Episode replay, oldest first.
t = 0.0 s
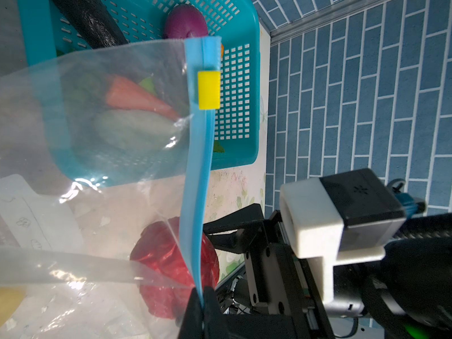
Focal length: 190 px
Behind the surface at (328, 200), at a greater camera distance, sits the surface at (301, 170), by 66.2 cm.
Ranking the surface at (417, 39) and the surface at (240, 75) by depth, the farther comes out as the surface at (417, 39).
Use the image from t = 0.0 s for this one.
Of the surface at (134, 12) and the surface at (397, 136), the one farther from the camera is the surface at (397, 136).
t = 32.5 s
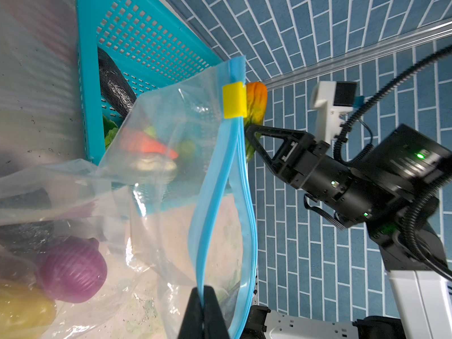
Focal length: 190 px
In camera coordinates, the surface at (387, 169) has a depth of 24.4 cm.
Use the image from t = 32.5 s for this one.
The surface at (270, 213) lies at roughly 83.7 cm from the camera.
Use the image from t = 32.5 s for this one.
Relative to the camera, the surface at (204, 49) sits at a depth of 35.5 cm.
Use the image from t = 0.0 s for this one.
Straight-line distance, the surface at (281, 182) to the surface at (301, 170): 8.7 cm.
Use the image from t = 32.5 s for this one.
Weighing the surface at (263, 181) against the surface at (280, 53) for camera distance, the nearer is the surface at (280, 53).
